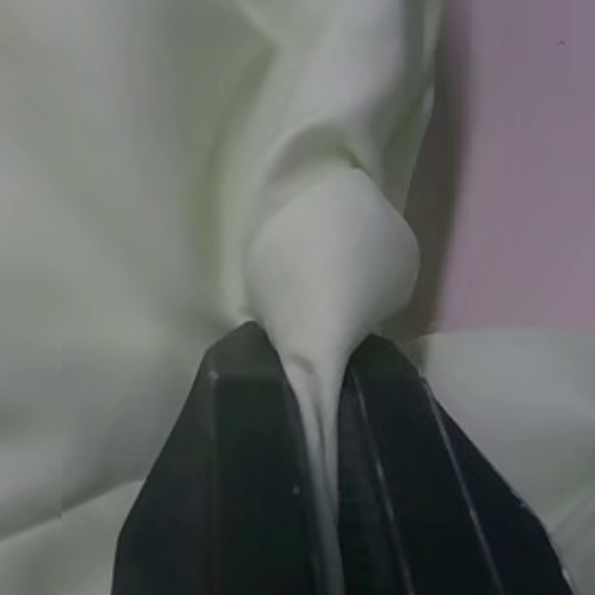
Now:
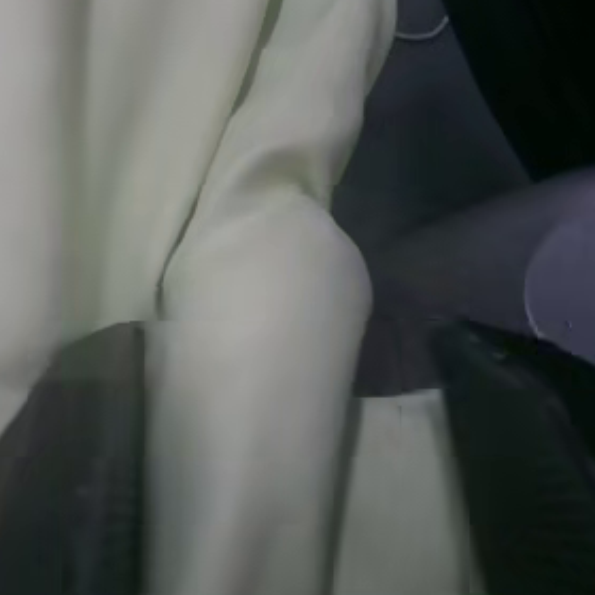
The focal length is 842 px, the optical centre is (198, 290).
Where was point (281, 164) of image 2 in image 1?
moved
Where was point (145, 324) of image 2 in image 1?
moved
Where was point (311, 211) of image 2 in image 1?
moved
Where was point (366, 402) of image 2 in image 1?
moved
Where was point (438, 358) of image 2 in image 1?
on the gripper
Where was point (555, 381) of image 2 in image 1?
on the gripper
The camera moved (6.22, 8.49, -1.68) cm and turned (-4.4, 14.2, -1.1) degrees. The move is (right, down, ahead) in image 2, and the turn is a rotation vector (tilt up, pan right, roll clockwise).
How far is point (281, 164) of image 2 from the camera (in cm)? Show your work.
Same point in image 1: it moved, so can't triangulate
Estimated depth ≈ 10.6 cm
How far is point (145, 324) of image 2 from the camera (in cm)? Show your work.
Same point in image 1: it moved, so can't triangulate
Estimated depth ≈ 10.0 cm
